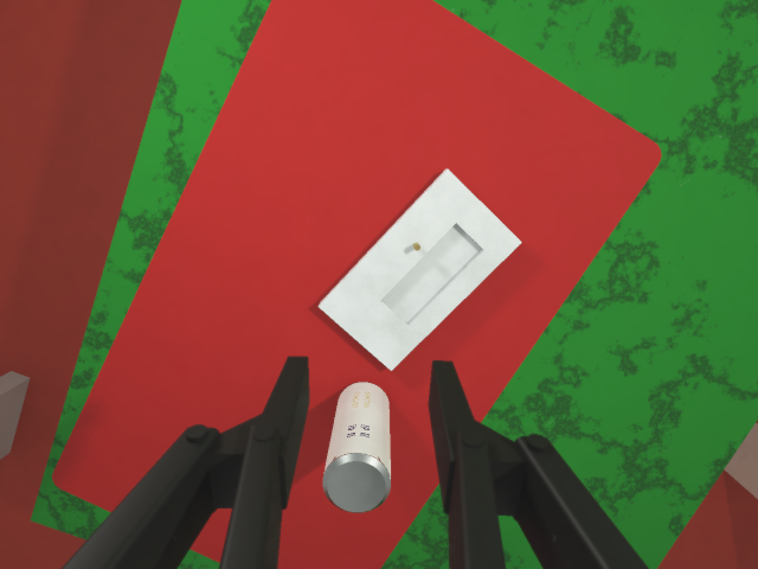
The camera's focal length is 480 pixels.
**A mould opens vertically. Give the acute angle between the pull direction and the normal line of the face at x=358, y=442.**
90 deg

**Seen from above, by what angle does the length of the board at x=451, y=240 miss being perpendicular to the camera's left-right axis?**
41 deg

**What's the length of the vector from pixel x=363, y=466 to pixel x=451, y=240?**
0.21 metres

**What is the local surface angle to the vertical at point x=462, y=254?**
90 deg

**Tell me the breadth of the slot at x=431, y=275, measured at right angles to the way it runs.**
0.04 metres

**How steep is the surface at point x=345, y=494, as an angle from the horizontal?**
0 deg

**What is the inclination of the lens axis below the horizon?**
76 deg

